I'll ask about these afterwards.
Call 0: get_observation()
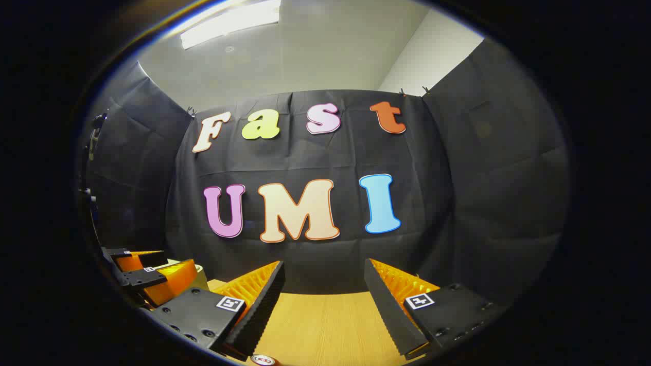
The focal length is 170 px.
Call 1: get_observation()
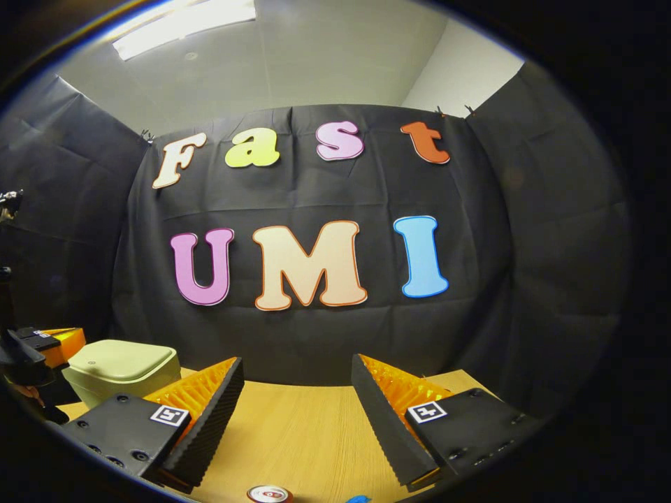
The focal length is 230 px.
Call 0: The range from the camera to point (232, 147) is 801 mm.
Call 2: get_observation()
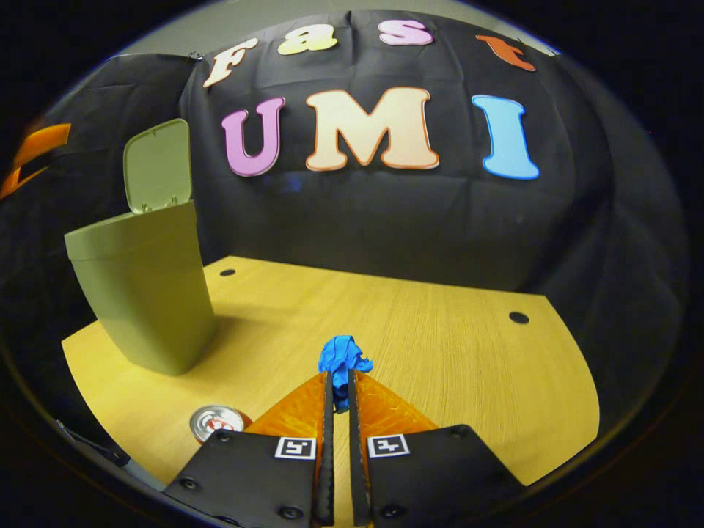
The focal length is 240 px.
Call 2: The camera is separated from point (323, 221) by 675 mm.
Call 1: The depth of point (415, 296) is 691 mm.
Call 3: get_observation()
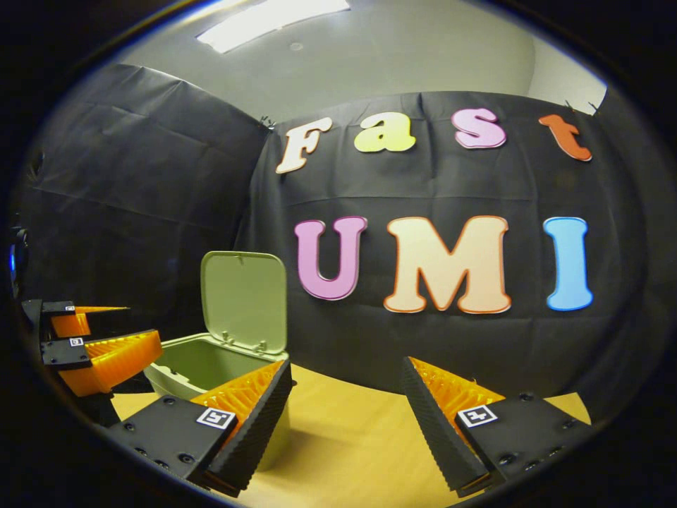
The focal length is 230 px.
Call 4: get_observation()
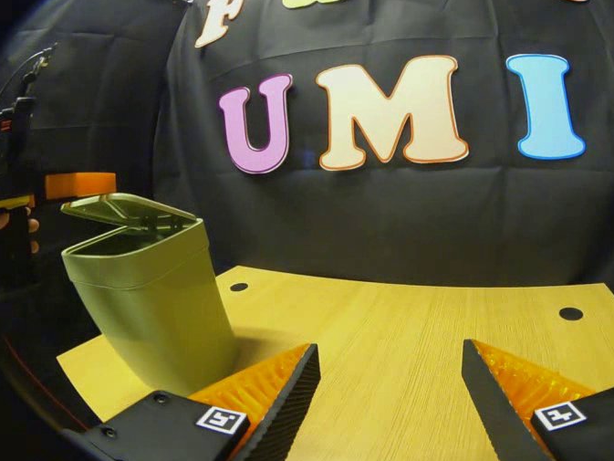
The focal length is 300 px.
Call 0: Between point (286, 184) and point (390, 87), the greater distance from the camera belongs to point (390, 87).
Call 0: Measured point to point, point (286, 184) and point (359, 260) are 522 mm apart.
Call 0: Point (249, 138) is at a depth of 814 mm.
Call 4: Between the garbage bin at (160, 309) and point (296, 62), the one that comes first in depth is the garbage bin at (160, 309).
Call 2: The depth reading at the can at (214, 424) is 127 mm.
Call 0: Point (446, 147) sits 781 mm from the camera.
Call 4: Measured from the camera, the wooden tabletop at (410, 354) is 441 mm away.
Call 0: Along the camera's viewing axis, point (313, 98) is 924 mm out.
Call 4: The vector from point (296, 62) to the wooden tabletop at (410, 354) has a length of 841 mm.
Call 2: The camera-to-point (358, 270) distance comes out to 704 mm.
